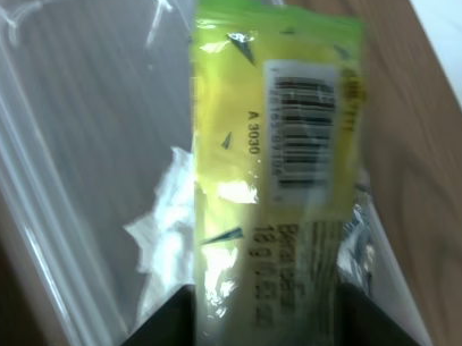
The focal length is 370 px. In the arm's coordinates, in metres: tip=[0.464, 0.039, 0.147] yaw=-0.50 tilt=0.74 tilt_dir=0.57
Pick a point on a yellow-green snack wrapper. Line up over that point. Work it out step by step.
Yellow-green snack wrapper: pixel (275, 53)
Where the gripper would land: (260, 303)
Offset right in the image ≈ -0.008 m, after correcting for the viewing angle (in raw pixels, the point is right of the landing spot)
Offset up in the image ≈ 0.056 m
Image right, in the arm's axes = (cos(yaw), sin(yaw)) = (cos(-0.50), sin(-0.50)) = (0.878, -0.479)
Image up, in the arm's axes = (-sin(yaw), cos(yaw)) = (0.479, 0.878)
Move = offset right × image right + offset up × image up = -0.008 × (0.878, -0.479) + 0.056 × (0.479, 0.878) = (0.020, 0.053) m
Goal = tip + move = (0.464, 0.039) + (0.020, 0.053) = (0.484, 0.092) m
Length of the move = √(0.020² + 0.053²) = 0.057 m
Lined up already (within 0.02 m)? 0.057 ≥ 0.02, so no
